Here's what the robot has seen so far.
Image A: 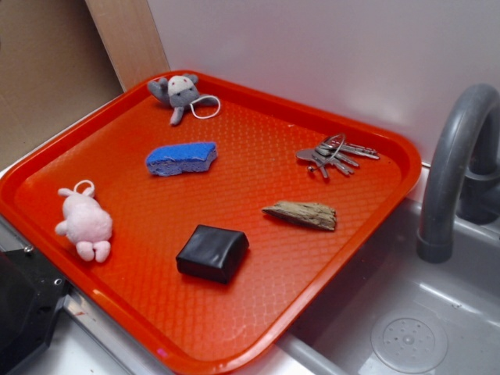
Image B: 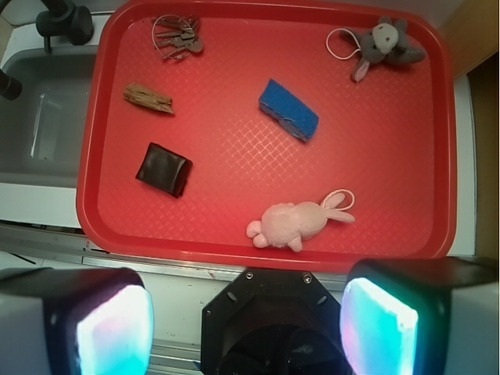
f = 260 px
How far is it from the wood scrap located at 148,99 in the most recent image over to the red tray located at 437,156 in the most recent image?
13.0 inches
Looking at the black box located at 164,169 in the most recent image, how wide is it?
1.9 inches
